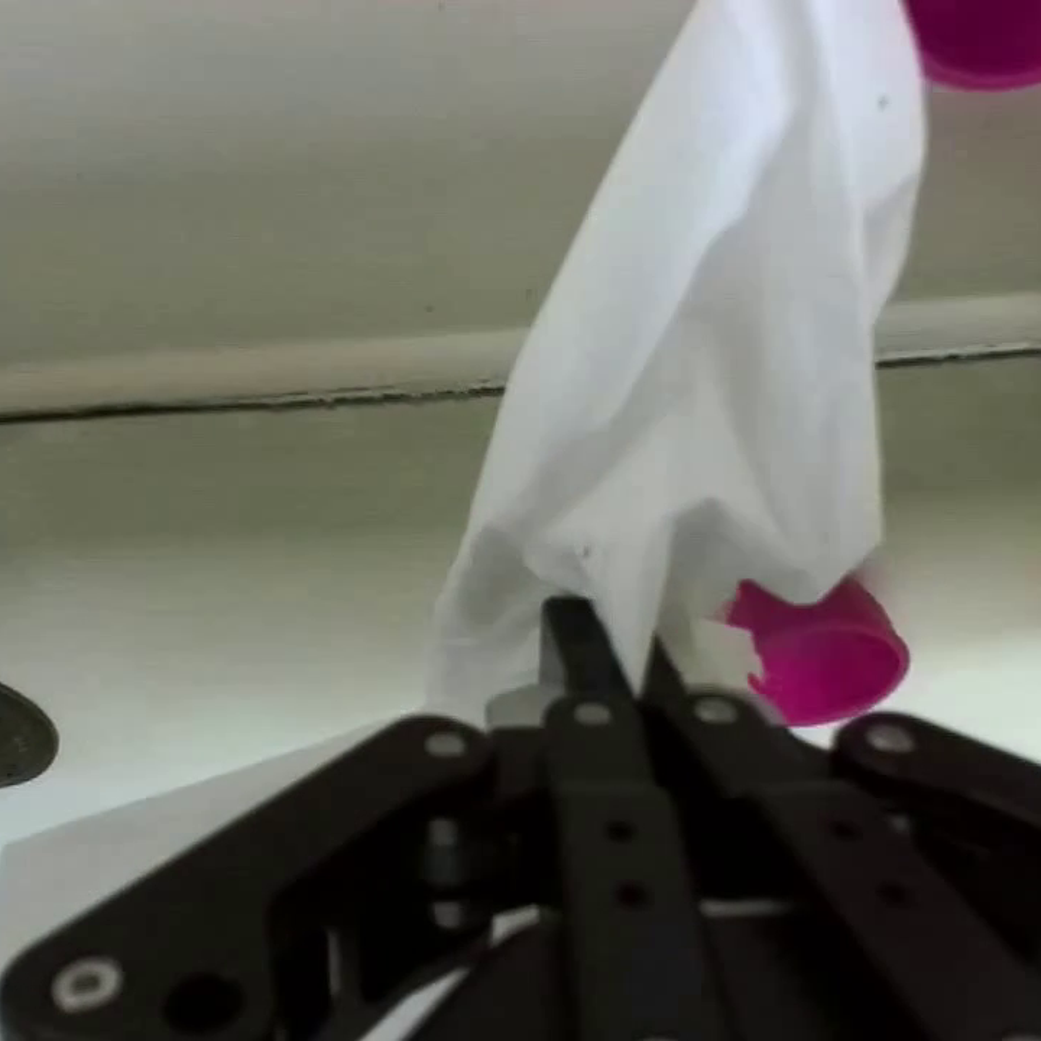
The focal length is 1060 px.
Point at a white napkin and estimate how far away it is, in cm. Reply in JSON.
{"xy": [680, 460], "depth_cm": 15.1}
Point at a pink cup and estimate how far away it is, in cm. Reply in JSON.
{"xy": [834, 652], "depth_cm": 33.8}
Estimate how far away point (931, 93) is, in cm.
23.7
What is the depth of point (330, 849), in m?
0.10
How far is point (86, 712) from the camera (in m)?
0.43
